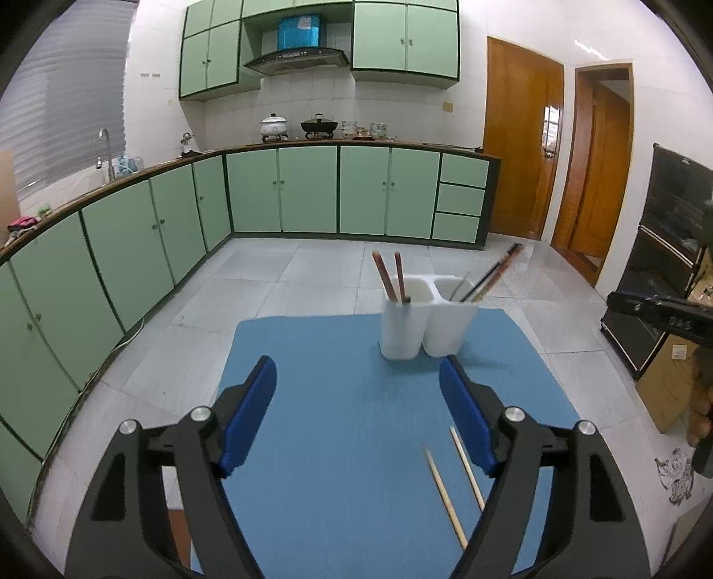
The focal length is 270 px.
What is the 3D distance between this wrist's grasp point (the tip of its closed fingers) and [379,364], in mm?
313

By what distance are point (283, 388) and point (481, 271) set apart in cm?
174.1

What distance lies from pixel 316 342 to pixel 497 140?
2.54 m

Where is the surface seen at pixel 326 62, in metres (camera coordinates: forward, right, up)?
(1.620, -0.254, 1.854)

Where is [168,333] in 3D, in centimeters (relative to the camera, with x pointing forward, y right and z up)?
(114.5, -97.2, -21.2)

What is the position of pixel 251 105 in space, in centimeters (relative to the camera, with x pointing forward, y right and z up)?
(199.0, -100.2, 175.2)

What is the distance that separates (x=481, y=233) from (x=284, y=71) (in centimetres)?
218.7

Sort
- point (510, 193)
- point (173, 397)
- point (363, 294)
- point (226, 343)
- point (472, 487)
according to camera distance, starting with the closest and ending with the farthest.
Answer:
point (472, 487)
point (173, 397)
point (226, 343)
point (363, 294)
point (510, 193)

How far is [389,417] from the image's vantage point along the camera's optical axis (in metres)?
0.35

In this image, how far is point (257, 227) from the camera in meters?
2.13

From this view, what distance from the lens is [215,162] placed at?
1.71 meters

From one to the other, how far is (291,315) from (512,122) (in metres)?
2.51

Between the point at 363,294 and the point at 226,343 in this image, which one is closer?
the point at 226,343

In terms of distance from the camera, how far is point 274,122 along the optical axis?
71.70 inches

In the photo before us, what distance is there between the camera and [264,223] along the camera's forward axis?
210.9cm

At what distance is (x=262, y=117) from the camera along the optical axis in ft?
6.75

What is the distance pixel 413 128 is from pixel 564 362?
6.972 feet

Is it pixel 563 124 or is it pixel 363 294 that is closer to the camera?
pixel 363 294

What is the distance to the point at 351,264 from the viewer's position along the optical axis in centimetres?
179.6

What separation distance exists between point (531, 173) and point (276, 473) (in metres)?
2.95

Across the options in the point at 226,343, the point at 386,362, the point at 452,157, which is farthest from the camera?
the point at 452,157

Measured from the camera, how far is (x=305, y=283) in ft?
5.21

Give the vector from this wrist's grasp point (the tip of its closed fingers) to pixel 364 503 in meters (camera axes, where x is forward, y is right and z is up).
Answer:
(0.114, 0.007, -0.205)

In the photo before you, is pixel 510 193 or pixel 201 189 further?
pixel 510 193

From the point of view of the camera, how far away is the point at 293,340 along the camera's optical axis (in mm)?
470

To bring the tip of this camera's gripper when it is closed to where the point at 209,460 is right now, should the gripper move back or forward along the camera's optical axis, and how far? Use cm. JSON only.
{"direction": "back", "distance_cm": 7.5}

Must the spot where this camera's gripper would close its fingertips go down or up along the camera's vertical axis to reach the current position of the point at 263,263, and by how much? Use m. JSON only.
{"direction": "up", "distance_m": 0.229}
